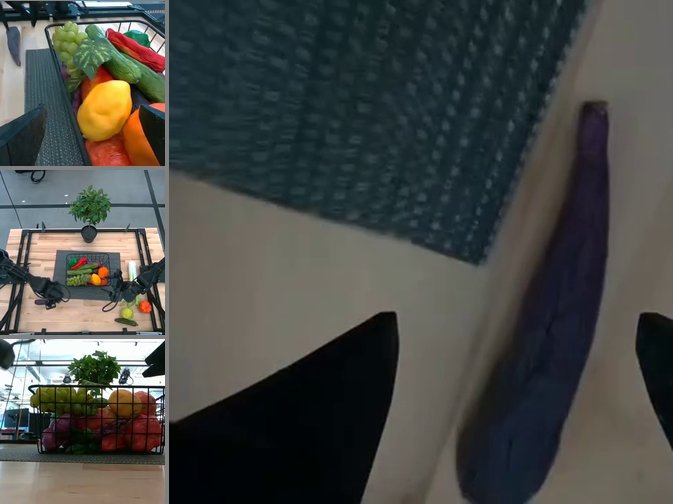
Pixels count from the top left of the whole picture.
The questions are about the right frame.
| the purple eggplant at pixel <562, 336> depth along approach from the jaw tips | 2.3 in |
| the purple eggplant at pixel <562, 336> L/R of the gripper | right |
